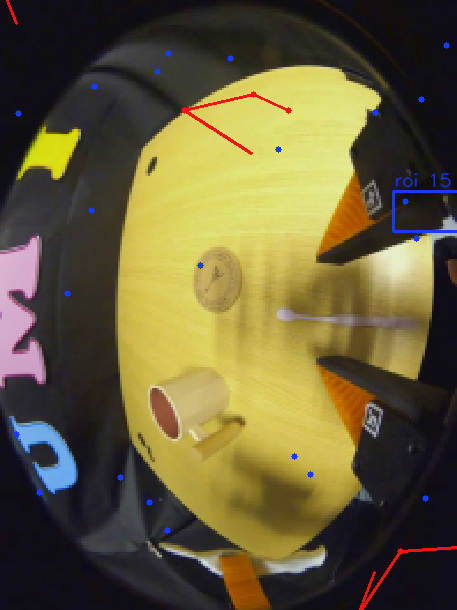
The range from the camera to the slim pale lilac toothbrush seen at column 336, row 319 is 17.2 centimeters.
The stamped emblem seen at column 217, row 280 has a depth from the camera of 27.4 centimeters.
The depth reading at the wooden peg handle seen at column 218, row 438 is 19.3 centimeters.
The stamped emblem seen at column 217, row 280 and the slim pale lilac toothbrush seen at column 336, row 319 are 17.5 centimeters apart.
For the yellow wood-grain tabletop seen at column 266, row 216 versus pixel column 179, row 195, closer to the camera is the yellow wood-grain tabletop seen at column 266, row 216.
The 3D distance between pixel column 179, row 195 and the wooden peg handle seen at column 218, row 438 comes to 38.7 centimeters.
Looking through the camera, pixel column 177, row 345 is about 34.6 centimeters away.
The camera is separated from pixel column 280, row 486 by 21.4 centimeters.
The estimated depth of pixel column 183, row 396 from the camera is 21.0 centimeters.
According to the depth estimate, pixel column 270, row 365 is 22.6 centimeters from the camera.
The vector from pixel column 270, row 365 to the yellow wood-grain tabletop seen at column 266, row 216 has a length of 17.4 centimeters.
